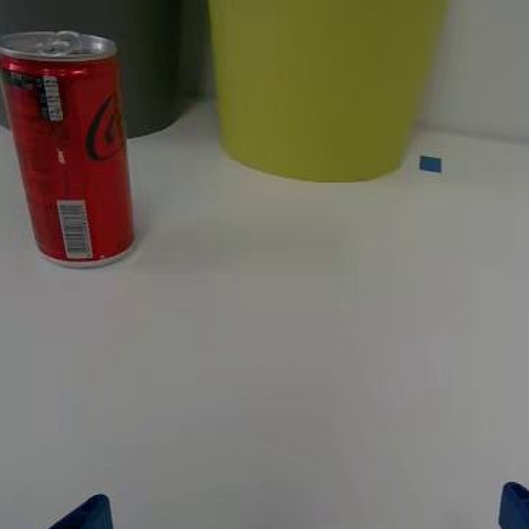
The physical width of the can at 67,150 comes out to 5.0 cm.
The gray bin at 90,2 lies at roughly 38.9 cm from the camera.
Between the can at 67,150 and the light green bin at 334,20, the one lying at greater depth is the light green bin.
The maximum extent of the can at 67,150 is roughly 11.0 cm.
